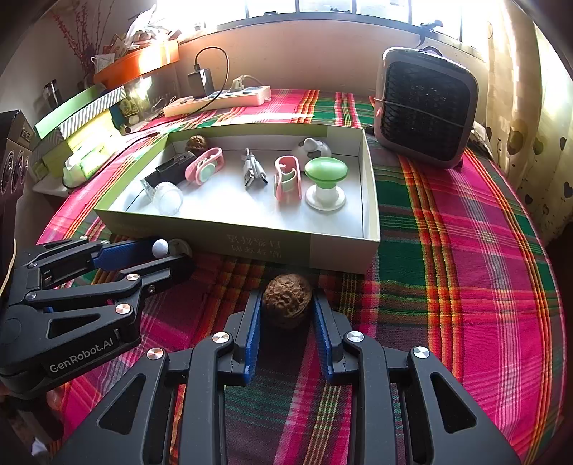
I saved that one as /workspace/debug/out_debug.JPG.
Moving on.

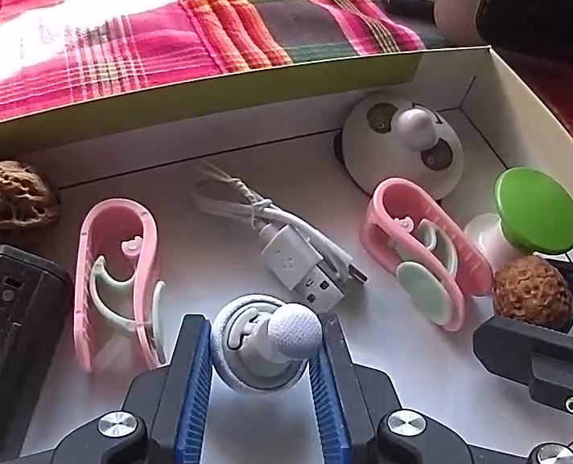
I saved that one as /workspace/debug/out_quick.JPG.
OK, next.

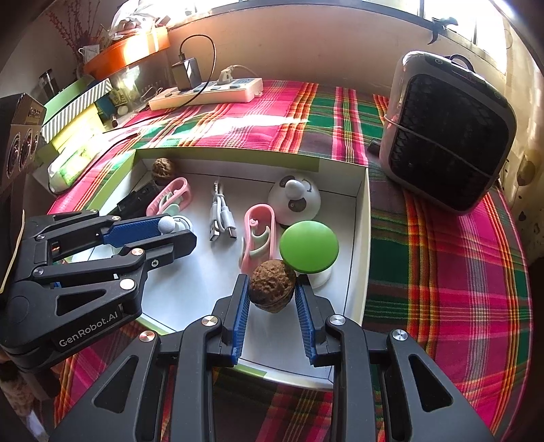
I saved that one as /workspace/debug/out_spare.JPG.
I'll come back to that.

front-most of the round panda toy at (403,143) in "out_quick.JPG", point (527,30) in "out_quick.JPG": The round panda toy at (403,143) in "out_quick.JPG".
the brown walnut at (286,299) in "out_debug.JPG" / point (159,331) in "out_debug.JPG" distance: 9cm.
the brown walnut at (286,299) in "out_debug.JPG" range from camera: 10cm.
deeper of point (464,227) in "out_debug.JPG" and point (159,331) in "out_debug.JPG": Point (464,227) in "out_debug.JPG".
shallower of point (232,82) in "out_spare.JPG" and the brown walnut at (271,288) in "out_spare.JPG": The brown walnut at (271,288) in "out_spare.JPG".
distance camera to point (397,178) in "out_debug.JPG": 20cm.
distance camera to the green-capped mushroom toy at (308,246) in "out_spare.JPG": 11cm.
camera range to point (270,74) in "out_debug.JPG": 47cm.
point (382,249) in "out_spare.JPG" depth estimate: 14cm.
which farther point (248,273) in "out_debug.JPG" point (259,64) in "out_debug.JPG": Point (259,64) in "out_debug.JPG".
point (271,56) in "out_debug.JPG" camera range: 43cm.
